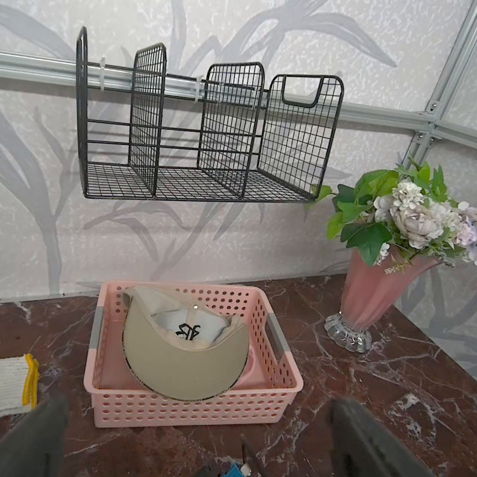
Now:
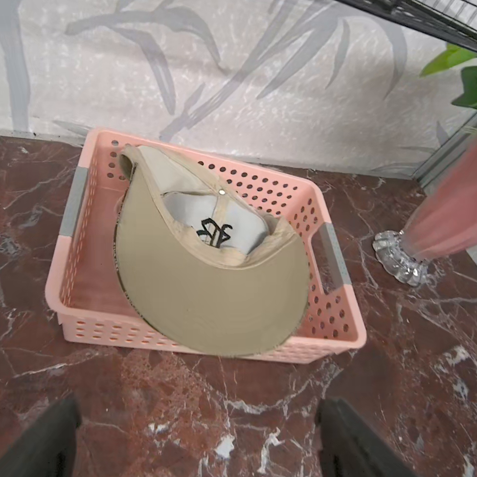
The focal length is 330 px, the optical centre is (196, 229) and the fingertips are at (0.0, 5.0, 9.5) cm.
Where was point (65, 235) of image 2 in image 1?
[92, 348]
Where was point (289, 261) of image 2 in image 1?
[237, 340]
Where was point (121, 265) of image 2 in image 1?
[128, 357]
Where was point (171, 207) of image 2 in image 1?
[158, 320]
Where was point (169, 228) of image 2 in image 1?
[157, 332]
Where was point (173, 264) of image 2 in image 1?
[160, 352]
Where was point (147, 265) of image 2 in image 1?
[145, 355]
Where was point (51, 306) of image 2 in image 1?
[87, 391]
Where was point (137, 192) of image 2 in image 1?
[134, 312]
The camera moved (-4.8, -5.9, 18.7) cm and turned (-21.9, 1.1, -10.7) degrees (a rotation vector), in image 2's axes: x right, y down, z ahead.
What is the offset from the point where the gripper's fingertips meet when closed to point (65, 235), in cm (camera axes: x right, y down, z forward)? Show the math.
Same point in image 1: (92, 348)
Lens distortion: small, but non-square pixels can throw off triangulation
Depth ≈ 27.9 cm
Right of the camera = (x - centre x) × depth / focal length = (65 - 196) × 27.9 / 330 = -11.1 cm
Down from the camera = (y - centre y) × depth / focal length = (235 - 229) × 27.9 / 330 = 0.5 cm
Offset = (right, down, depth) - fingertips = (-11.1, 0.5, 27.9) - (0.0, 5.0, 9.5) = (-11.1, -4.5, 18.4) cm
Between the fingers? no
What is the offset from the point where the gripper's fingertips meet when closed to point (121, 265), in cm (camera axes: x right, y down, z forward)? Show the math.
Same point in image 1: (128, 357)
Lens distortion: small, but non-square pixels can throw off triangulation
Depth ≈ 23.4 cm
Right of the camera ≈ -5.4 cm
Down from the camera ≈ 2.4 cm
Offset = (right, down, depth) - fingertips = (-5.4, 2.4, 23.4) - (0.0, 5.0, 9.5) = (-5.4, -2.6, 13.9) cm
Between the fingers? no
